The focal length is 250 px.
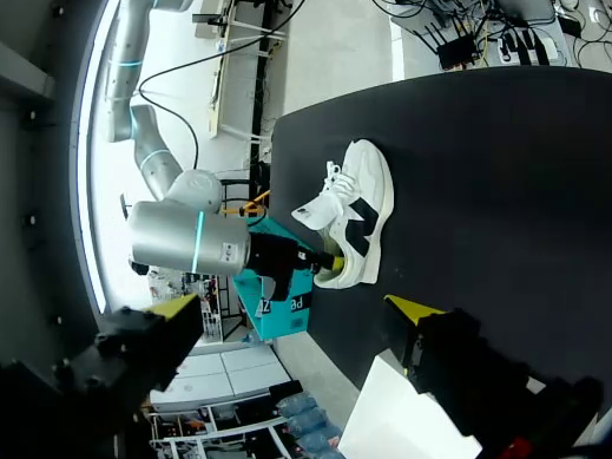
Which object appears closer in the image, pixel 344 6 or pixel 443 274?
pixel 443 274

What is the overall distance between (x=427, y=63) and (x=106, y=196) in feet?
12.152

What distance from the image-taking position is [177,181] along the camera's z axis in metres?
0.388

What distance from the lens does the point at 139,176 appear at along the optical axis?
8.860ft

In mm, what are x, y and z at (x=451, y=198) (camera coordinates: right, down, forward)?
(220, -42, 328)

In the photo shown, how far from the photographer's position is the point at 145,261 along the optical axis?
0.312 metres

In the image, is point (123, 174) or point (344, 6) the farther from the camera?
point (123, 174)

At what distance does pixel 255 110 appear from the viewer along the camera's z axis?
332.0 centimetres

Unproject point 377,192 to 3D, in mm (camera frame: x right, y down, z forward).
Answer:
(127, -63, 420)

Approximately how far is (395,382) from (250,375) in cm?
323.9

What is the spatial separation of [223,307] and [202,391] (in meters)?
1.552

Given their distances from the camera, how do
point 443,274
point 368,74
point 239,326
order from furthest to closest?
point 239,326, point 368,74, point 443,274

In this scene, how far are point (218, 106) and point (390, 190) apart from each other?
8.653 ft

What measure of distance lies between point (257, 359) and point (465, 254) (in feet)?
11.511

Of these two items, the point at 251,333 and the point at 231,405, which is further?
the point at 251,333

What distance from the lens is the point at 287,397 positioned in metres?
2.512

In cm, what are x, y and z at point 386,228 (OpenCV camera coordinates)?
(15.3, -0.1, 45.7)

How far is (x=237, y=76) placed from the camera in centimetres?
303.8

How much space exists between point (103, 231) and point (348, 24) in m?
3.794

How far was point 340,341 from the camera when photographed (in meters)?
0.616

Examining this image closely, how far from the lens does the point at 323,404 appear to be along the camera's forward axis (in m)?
2.203

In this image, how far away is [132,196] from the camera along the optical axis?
8.911 ft

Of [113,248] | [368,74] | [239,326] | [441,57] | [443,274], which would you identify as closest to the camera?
[443,274]
